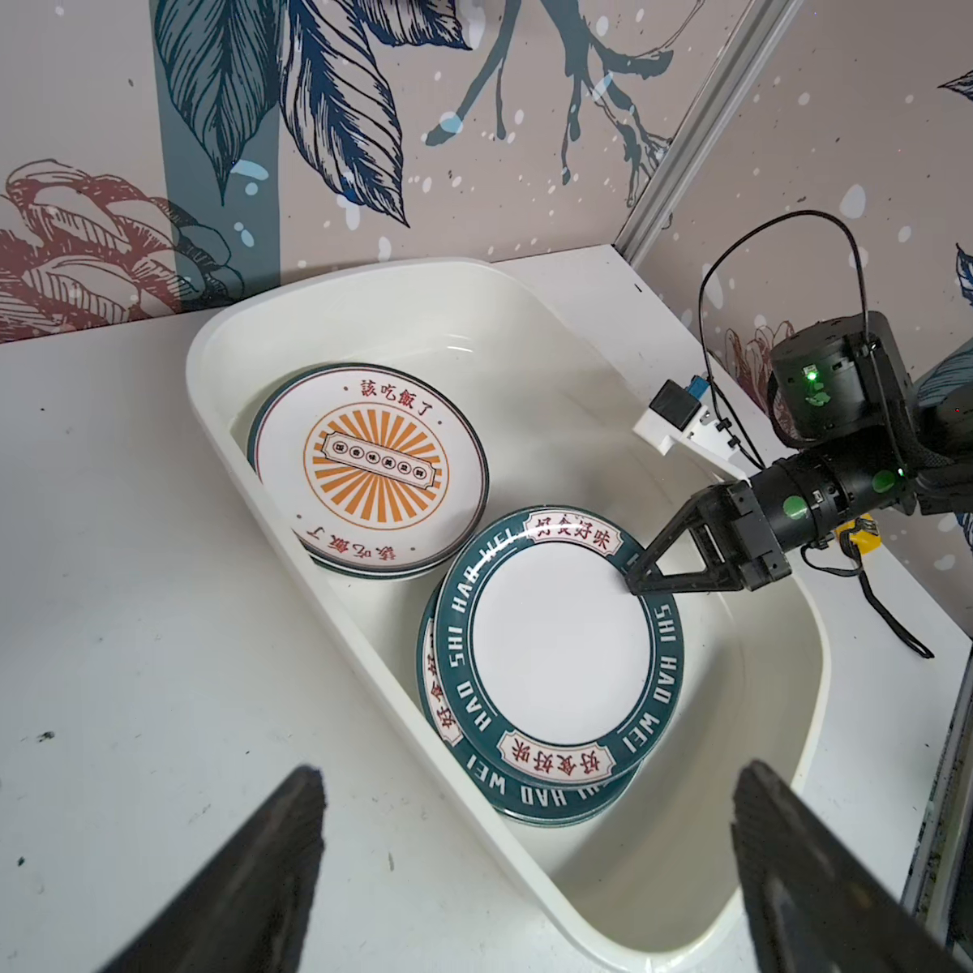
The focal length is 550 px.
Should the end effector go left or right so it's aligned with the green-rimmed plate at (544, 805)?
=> right
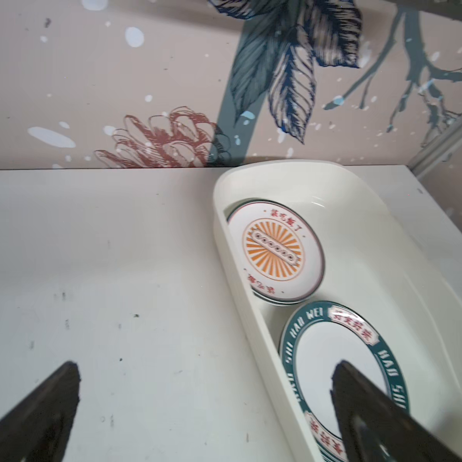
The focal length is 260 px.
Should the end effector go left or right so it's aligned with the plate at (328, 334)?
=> right
